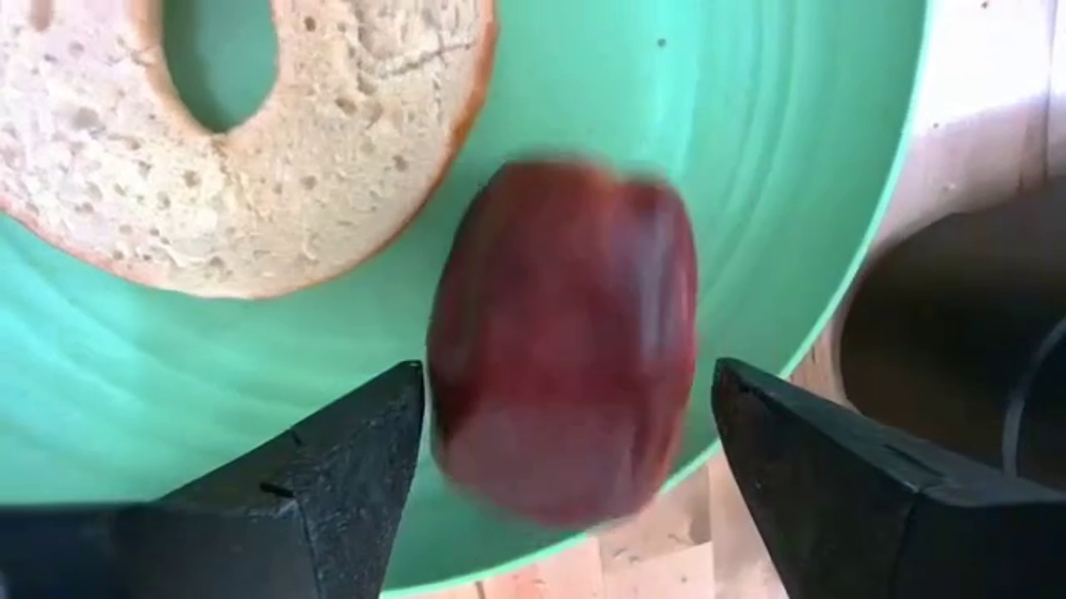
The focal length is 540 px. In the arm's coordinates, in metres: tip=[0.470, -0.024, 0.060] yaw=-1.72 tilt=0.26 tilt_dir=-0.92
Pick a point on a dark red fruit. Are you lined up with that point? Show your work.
Dark red fruit: pixel (565, 335)
Going straight down, the gripper lands at: (588, 389)
Error right in the picture ~ -0.007 m
Error up in the picture ~ 0.013 m
Picture right, in the arm's axes = (cos(yaw), sin(yaw)) = (cos(-1.72), sin(-1.72)) = (-0.149, -0.989)
Picture up, in the arm's axes = (-sin(yaw), cos(yaw)) = (0.989, -0.149)
Move = error right * picture right + error up * picture up = -0.007 * (-0.149, -0.989) + 0.013 * (0.989, -0.149) = (0.014, 0.005) m
New position = tip + move = (0.470, -0.024) + (0.014, 0.005) = (0.484, -0.019) m
Distance to move = sqrt(0.014**2 + 0.005**2) = 0.015 m
Lined up (within 0.02 m)? 0.015 < 0.02, so yes
